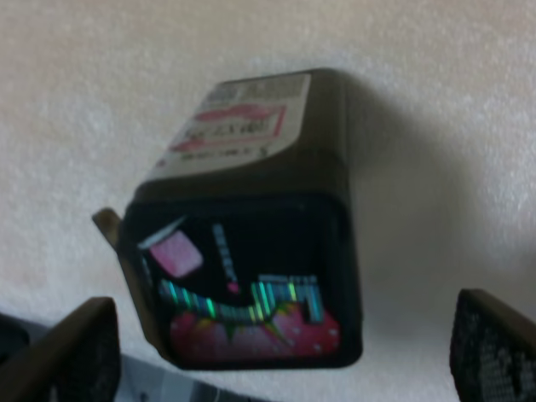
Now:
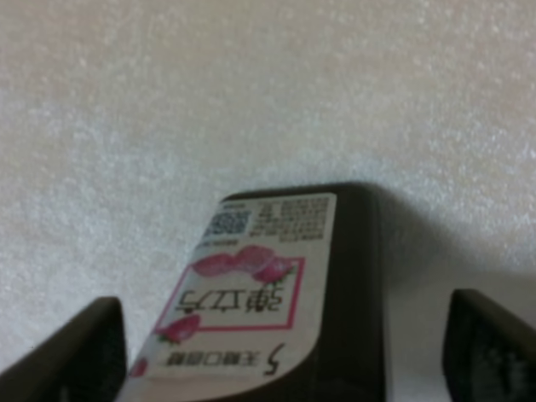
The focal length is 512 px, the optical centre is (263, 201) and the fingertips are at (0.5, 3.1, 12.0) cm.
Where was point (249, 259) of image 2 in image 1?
[240, 110]
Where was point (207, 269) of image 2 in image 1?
[206, 118]
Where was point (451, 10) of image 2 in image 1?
out of view
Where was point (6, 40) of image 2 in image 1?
out of view
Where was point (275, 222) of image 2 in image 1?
[260, 91]
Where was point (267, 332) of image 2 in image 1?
[258, 139]
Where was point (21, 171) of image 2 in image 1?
[34, 69]
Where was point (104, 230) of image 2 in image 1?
[107, 125]
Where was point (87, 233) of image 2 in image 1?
[91, 129]
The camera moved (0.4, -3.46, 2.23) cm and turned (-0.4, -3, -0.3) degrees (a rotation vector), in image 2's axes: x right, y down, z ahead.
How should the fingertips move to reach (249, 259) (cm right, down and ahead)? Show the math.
Match in image 1: (240, 110)
Lens distortion: small
Without the rotation = (240, 110) rotated by (0.4, 3, 0.3) degrees = (267, 106)
Parallax in y = 106 - 259 = -153 px
Pixels from centre = 106 - 201 = -95 px
Depth = (focal length * move down - pixels from centre * move ahead) / parallax = (512 * (-3.46) - (-95) * 2.23) / (-153) = (-1771.52 - (-211.85)) / (-153) = -1559.67 / (-153) = 10.2 cm
Right of the camera = (x - centre x) * depth / focal length = (249 - 263) * 10.2 / 512 = -0.3 cm
Down from the camera = (y - centre y) * depth / focal length = (259 - 201) * 10.2 / 512 = 1.2 cm
Offset = (right, down, depth) - fingertips = (-0.3, 1.2, 10.2) - (0.5, 3.1, 12.0) = (-0.8, -1.9, -1.8) cm
Between the fingers? no
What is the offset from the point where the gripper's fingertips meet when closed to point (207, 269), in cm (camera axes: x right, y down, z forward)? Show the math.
Match in image 1: (206, 118)
Lens distortion: small
Without the rotation = (206, 118) rotated by (0.4, 3, 0.3) degrees = (233, 114)
Parallax in y = 114 - 269 = -155 px
Pixels from centre = 114 - 201 = -87 px
Depth = (focal length * move down - pixels from centre * move ahead) / parallax = (512 * (-3.46) - (-87) * 2.23) / (-155) = (-1771.52 - (-194.01)) / (-155) = -1577.51 / (-155) = 10.2 cm
Right of the camera = (x - centre x) * depth / focal length = (207 - 263) * 10.2 / 512 = -1.1 cm
Down from the camera = (y - centre y) * depth / focal length = (269 - 201) * 10.2 / 512 = 1.4 cm
Offset = (right, down, depth) - fingertips = (-1.1, 1.4, 10.2) - (0.5, 3.1, 12.0) = (-1.6, -1.7, -1.8) cm
Between the fingers? no
